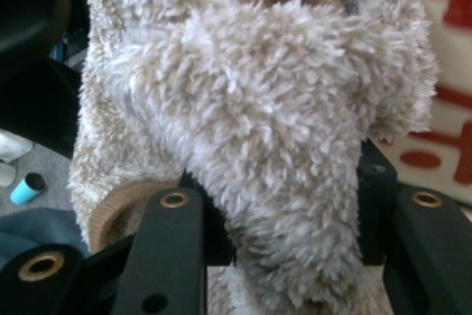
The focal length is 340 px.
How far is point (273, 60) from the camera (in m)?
0.074
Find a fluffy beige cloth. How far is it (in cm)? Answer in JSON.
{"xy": [239, 92], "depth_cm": 7.4}
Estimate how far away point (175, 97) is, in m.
0.076
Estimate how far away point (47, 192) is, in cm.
121.9
